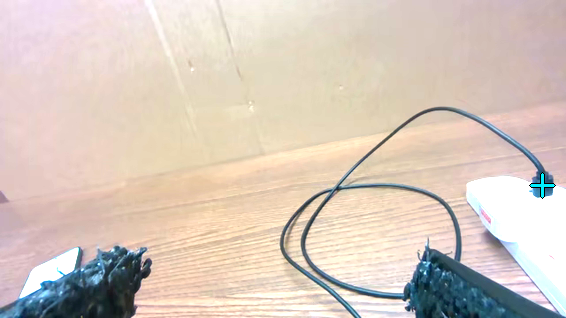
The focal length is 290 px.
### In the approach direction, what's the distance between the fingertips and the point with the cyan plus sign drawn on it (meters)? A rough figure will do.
0.15

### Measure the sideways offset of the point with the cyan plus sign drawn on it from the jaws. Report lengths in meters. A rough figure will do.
0.23 right

